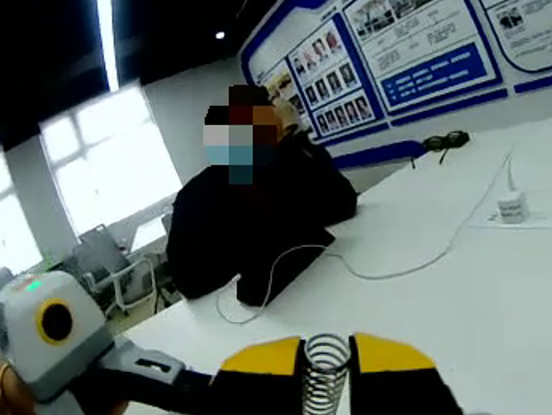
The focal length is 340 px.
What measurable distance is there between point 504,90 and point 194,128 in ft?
13.304

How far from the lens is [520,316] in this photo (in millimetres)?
238

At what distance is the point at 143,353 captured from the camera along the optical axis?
0.205 metres

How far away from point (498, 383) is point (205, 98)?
5.066 metres

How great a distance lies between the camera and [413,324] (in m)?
0.319

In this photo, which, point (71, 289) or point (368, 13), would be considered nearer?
point (71, 289)

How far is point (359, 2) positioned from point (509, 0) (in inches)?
53.04

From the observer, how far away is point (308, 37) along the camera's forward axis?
3.206 meters

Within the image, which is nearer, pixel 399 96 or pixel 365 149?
pixel 399 96

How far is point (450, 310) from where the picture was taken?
0.308 meters

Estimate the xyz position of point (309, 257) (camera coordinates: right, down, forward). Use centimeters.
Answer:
(6.2, 9.4, 62.9)

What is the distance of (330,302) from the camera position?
0.452m

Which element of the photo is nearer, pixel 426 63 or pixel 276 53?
pixel 426 63

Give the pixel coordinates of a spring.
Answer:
(324,378)

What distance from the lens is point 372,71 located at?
271.1 cm

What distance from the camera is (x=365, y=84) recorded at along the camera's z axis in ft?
9.390

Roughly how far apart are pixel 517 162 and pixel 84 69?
4668 mm

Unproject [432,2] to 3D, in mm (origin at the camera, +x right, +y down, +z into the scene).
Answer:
(1057, -1435, 1846)
